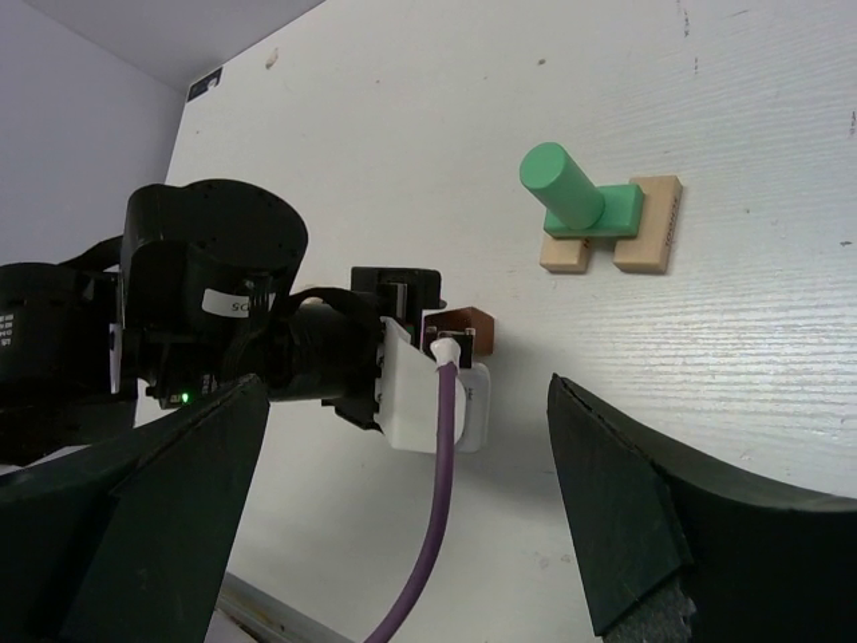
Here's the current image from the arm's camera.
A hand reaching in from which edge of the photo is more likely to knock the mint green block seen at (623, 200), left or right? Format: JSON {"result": "right"}
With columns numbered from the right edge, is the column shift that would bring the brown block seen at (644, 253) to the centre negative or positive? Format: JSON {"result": "positive"}
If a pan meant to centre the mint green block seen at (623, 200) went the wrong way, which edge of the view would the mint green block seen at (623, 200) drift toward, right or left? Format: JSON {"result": "right"}
